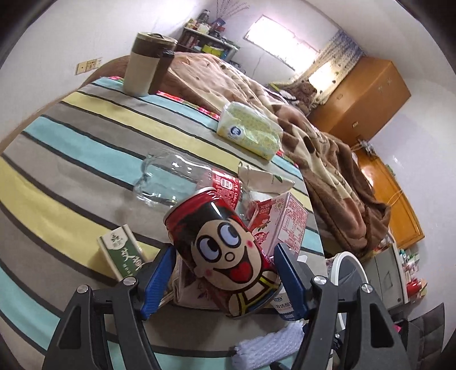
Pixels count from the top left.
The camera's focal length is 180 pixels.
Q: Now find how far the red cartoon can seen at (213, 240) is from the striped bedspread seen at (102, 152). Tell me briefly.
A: roughly 19.1 cm
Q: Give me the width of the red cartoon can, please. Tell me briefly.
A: Best guess: 4.3 cm.
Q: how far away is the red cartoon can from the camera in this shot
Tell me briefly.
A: 9.5 cm.
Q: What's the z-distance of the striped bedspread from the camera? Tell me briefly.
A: Somewhere near 17.7 cm.
